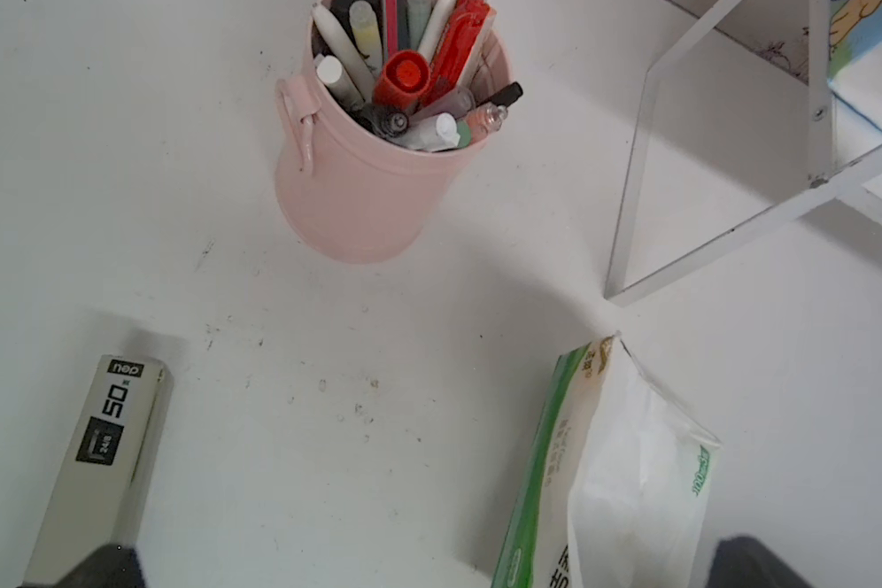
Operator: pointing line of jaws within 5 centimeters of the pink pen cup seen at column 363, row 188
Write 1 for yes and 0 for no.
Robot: 1
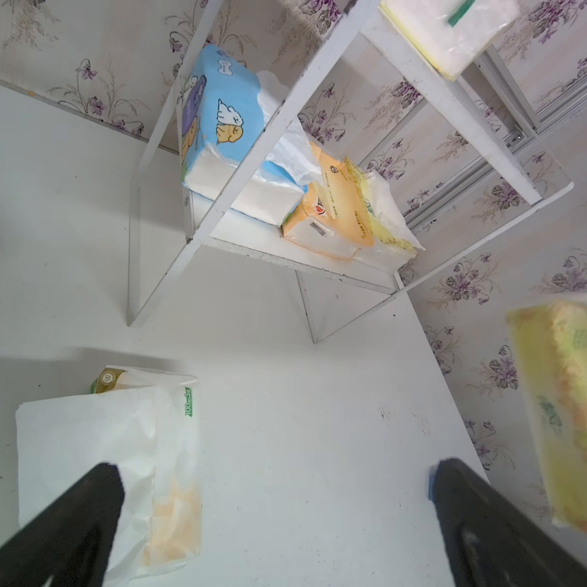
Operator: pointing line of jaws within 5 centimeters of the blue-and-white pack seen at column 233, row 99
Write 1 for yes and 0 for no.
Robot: 0
